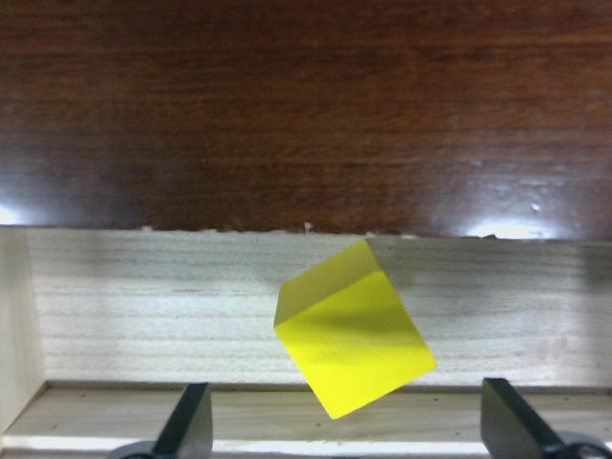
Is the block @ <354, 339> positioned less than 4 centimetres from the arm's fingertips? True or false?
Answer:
true
